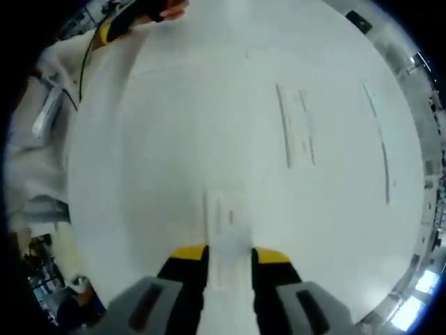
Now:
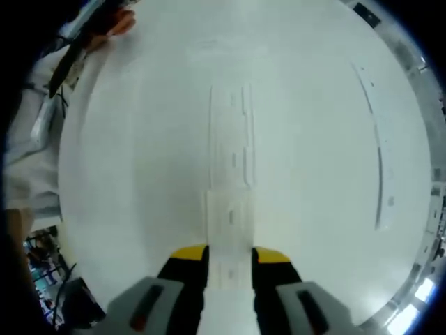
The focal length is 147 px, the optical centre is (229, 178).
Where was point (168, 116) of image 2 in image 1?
[246, 104]
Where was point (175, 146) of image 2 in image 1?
[258, 130]
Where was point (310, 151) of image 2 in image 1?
[346, 143]
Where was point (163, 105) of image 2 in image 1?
[239, 93]
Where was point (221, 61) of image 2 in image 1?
[280, 67]
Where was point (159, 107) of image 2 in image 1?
[234, 94]
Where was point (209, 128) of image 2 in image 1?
[285, 120]
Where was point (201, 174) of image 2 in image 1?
[284, 156]
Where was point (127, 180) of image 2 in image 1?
[200, 162]
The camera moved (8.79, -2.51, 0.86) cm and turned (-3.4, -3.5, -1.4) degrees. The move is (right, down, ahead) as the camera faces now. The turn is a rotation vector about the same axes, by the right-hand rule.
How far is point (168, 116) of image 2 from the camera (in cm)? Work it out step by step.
Match in image 1: (246, 104)
Lens distortion: too large to triangulate
Depth by eye ≈ 12.4 cm
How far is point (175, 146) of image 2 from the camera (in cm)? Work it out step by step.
Match in image 1: (258, 130)
Lens distortion: small
Without the rotation = (258, 130) rotated by (3.4, 3.5, 1.4) degrees = (270, 120)
Disparity in x = 270 - 175 = 95 px
Pixels from centre = 270 - 229 = 41 px
Depth = (focal length * move right - pixels from centre * move ahead) / disparity = (147 * 8.79 - 41 * 0.86) / 95 = (1292.13 - 35.26) / 95 = 1256.87 / 95 = 13.2 cm
